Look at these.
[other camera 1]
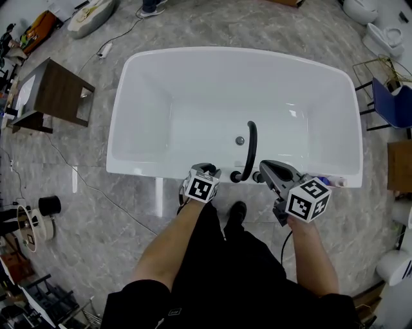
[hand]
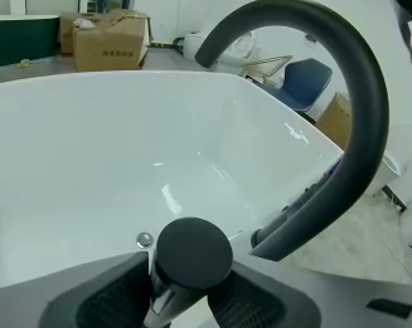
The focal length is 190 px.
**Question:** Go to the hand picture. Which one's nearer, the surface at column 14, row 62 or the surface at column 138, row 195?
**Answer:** The surface at column 138, row 195 is nearer the lens.

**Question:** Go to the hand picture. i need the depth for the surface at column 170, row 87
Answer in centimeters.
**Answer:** Depth: 77.7 cm.

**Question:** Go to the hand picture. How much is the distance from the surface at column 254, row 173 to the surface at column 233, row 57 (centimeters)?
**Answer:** It comes to 224.9 cm.

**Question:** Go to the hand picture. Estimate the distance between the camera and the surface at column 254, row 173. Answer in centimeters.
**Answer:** It's about 99.4 cm away.

